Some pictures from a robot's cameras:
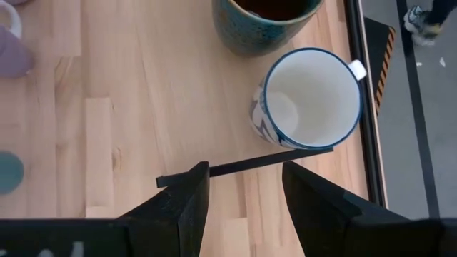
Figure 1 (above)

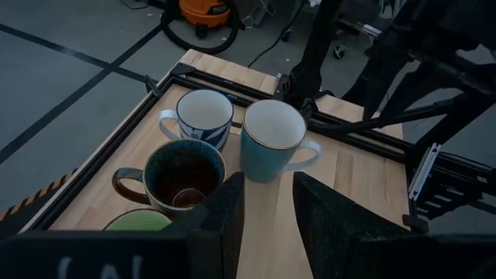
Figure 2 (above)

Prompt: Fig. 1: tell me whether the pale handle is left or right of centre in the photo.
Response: right

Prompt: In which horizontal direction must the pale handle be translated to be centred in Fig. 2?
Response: right

